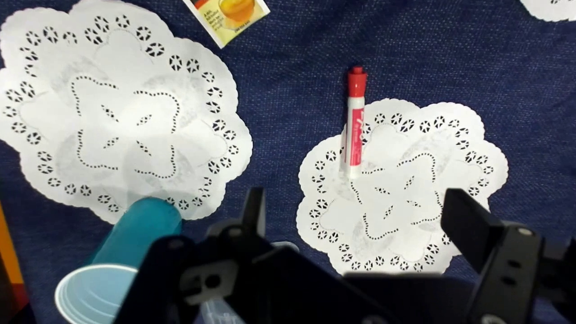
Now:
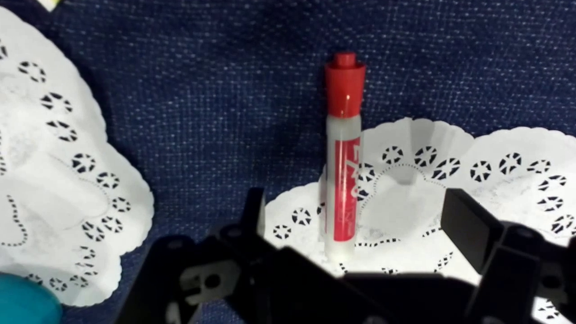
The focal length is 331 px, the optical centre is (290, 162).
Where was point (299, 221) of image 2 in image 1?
[329, 158]
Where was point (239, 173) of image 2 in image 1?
[299, 130]
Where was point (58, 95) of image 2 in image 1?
[217, 88]
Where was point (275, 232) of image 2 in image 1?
[316, 165]
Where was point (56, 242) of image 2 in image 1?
[190, 175]
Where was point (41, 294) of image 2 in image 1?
[174, 210]
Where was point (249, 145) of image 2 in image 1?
[306, 114]
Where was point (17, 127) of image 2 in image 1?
[188, 105]
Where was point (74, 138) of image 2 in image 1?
[217, 111]
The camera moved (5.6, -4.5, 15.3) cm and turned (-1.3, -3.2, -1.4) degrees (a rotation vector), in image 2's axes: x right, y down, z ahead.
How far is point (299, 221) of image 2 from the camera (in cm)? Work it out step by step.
In image 1: (329, 158)
Lens distortion: small
Corrected for the turn = (329, 158) rotated by (1.3, 3.2, 1.4) degrees = (348, 152)
Disparity in y = 152 - 221 = -69 px
Pixels from centre = 152 - 162 = -10 px
Depth = (focal length * move down - pixels from centre * move ahead) / disparity = (331 * (-4.5) - (-10) * 15.3) / (-69) = (-1489.5 - (-153)) / (-69) = -1336.5 / (-69) = 19.4 cm
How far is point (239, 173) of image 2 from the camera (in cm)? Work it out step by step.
In image 1: (299, 130)
Lens distortion: small
Corrected for the turn = (299, 130) rotated by (1.3, 3.2, 1.4) degrees = (318, 123)
Disparity in x = 318 - 239 = 79 px
Pixels from centre = 318 - 290 = 28 px
Depth = (focal length * move right - pixels from centre * move ahead) / disparity = (331 * 5.6 - 28 * 15.3) / 79 = (1853.6 - 428.4) / 79 = 1425.2 / 79 = 18.0 cm
